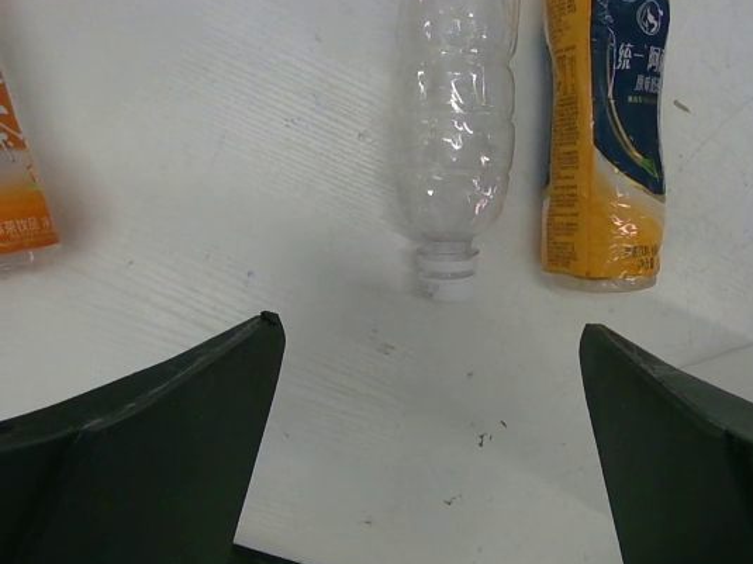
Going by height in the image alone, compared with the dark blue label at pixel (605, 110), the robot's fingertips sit lower.
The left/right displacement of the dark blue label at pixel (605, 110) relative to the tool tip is 8.1 centimetres right.
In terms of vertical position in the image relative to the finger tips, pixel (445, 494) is further down.
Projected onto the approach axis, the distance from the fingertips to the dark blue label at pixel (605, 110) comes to 15.2 centimetres.
